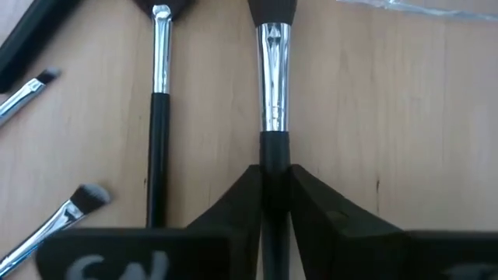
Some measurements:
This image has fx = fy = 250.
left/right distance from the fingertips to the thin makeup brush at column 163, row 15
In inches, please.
left by 1.9

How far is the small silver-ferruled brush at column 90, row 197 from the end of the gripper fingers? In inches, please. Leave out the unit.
3.0

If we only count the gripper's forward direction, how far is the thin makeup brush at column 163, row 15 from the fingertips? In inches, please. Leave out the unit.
1.0

